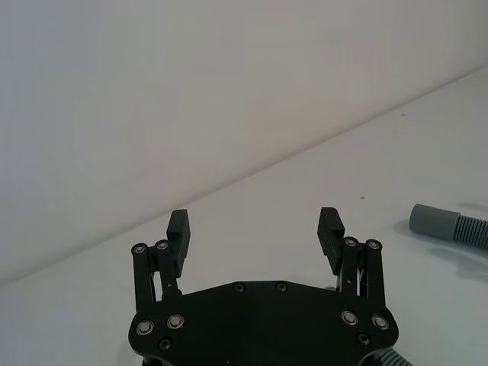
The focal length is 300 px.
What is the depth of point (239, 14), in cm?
38.4
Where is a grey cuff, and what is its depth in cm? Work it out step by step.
Pixel: (434, 220)
Edge pixels: (430, 235), (437, 208)
Size in pixels = √((437 − 430)² + (235 − 208)²) = 28 px
Actual size ≈ 2.6 cm
Depth = focal length × actual size / size in pixels = 300 × 2.6 / 28 = 27.9 cm
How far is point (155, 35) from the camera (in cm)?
35.7
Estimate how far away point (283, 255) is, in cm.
32.4
